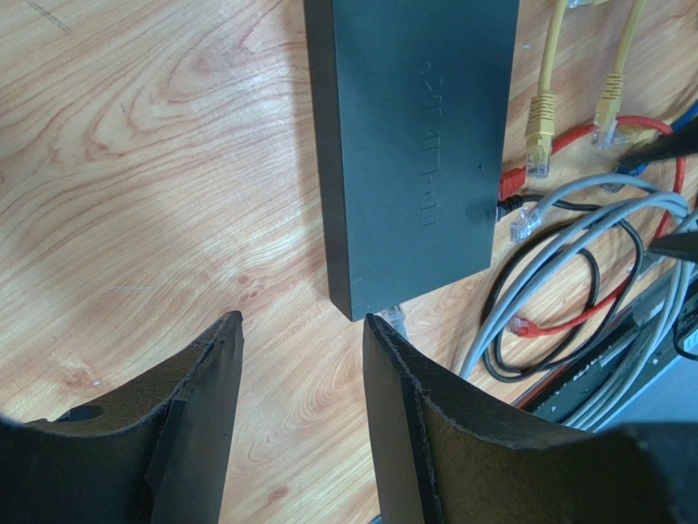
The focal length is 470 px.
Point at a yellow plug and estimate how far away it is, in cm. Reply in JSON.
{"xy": [542, 115], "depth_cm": 25.3}
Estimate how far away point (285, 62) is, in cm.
20.7
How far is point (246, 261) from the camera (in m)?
0.241
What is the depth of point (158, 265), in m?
0.221
